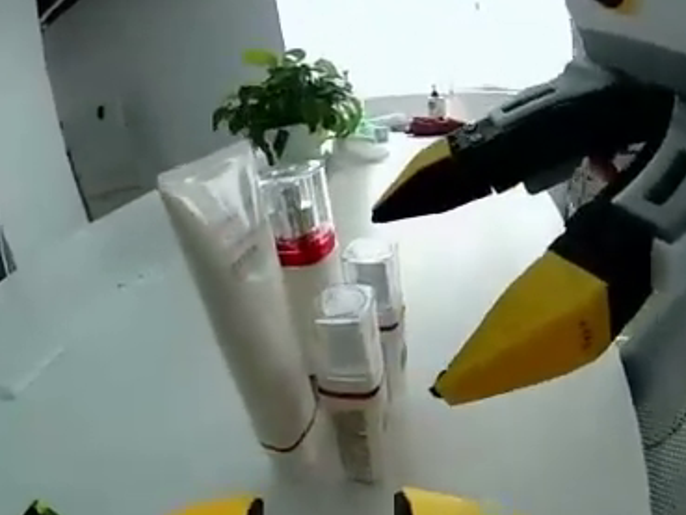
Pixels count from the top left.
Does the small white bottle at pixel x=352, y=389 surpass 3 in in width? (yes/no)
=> No.
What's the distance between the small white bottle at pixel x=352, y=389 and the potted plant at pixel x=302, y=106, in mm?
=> 878 mm.
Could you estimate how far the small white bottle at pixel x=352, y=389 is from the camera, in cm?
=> 17.0 cm.
